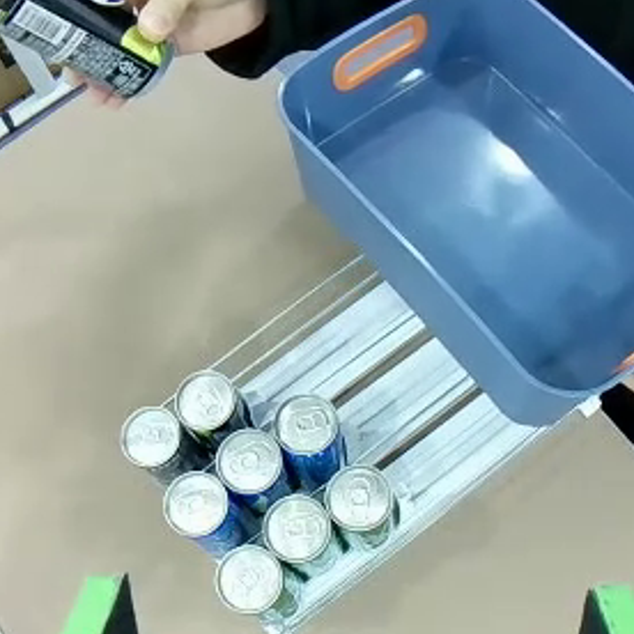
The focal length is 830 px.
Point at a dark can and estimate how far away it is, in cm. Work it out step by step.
Location: (249, 455)
Opposite edges: (228, 437), (279, 499)
Size in the image = √((279 - 228)² + (499 - 437)²) = 80 px
True size ≈ 6.3 cm
Depth = focal length · true size / size in the image = 830 · 6.3 / 80 = 65.4 cm
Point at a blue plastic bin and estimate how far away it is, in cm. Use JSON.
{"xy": [520, 191], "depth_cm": 56.7}
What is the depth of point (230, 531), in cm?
64.7
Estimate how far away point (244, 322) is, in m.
0.836
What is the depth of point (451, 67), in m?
0.592
